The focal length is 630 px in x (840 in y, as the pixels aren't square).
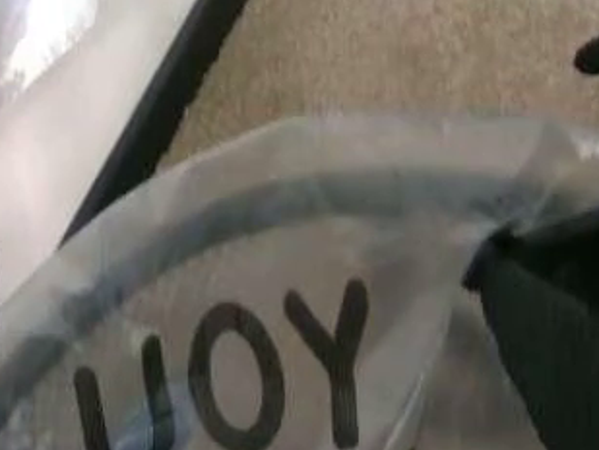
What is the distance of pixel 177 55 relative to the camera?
51.9 centimetres

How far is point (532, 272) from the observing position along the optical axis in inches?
4.72

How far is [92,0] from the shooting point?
293 mm

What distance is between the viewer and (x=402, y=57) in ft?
1.825

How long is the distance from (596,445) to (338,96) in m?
0.458

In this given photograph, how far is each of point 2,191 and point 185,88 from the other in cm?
19.7

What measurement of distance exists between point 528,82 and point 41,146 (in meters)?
0.365

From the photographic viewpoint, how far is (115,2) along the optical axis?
1.437 feet

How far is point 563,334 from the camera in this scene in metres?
0.107

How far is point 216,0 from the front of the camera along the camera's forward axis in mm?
558

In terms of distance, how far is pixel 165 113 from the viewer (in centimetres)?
51.7

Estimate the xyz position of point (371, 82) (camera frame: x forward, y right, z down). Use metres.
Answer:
(0.548, 0.057, -0.087)

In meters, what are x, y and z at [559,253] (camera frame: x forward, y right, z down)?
(0.124, 0.046, 0.004)

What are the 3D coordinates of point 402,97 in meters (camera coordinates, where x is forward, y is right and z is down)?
(0.536, 0.080, -0.075)

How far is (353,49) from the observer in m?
0.567
